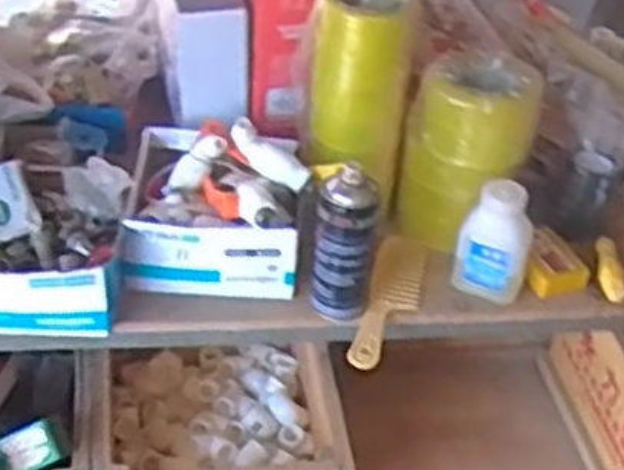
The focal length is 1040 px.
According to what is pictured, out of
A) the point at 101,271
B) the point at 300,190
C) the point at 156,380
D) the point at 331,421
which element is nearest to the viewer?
the point at 101,271

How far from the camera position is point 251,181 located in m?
1.245

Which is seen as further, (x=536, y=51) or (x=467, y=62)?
(x=536, y=51)

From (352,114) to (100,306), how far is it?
0.381 metres

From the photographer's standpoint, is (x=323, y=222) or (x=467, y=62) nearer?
(x=323, y=222)

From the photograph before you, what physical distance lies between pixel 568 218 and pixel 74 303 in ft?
2.078

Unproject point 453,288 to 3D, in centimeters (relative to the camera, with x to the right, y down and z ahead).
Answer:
(16.8, 6.4, 122.6)

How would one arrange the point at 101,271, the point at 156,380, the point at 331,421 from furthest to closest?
the point at 156,380 > the point at 331,421 > the point at 101,271

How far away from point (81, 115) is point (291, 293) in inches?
15.60

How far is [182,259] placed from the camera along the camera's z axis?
1168mm

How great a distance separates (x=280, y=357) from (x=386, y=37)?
0.628 m

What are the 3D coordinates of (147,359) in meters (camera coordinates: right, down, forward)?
(-0.251, 0.190, 1.595)

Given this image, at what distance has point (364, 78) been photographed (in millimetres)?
1233

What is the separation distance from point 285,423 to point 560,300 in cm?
46.5

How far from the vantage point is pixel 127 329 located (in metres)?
1.170

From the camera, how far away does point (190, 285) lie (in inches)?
46.78

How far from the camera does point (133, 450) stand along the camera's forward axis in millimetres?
1460

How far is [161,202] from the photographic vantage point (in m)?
1.215

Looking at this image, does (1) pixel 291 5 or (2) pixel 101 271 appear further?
(1) pixel 291 5

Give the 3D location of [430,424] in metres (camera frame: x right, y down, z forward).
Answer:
(0.191, 0.305, 1.662)

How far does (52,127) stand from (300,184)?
1.163 ft

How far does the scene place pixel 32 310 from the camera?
44.10 inches

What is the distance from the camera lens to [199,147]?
4.123ft
